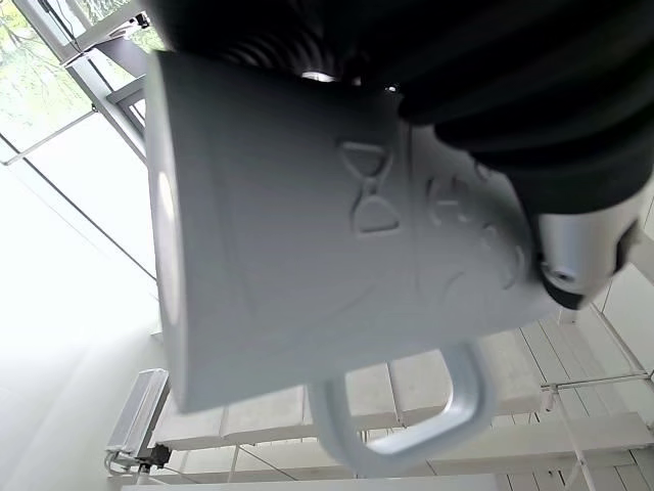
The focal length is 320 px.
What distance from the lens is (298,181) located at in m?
0.058

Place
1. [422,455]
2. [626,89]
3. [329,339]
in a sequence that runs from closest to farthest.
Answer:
[626,89] → [329,339] → [422,455]

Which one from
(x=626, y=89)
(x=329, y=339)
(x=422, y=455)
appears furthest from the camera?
(x=422, y=455)

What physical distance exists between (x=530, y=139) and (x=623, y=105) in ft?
0.038

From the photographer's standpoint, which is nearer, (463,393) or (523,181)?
(523,181)

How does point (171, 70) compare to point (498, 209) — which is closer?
point (171, 70)

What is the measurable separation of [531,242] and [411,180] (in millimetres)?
39

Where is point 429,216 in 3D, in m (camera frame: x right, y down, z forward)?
(0.021, -0.010, 0.070)

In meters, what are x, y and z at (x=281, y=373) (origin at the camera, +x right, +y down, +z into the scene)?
(-0.010, 0.022, 0.064)

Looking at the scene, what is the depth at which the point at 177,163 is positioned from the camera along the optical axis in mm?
51

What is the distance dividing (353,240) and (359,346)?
0.076ft

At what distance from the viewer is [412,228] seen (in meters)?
0.069

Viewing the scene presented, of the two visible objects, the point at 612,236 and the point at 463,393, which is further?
the point at 463,393

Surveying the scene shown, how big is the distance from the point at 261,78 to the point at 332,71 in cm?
1.5

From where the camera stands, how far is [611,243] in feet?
0.233

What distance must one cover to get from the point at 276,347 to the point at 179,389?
0.021m

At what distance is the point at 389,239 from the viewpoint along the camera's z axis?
66 millimetres

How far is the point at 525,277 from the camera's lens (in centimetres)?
8.5

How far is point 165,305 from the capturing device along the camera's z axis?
0.225ft

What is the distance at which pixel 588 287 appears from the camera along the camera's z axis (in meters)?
0.084

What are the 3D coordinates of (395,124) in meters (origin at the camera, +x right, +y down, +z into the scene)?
(0.012, -0.028, 0.064)

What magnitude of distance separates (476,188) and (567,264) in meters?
0.031

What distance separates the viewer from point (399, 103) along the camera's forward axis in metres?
0.064
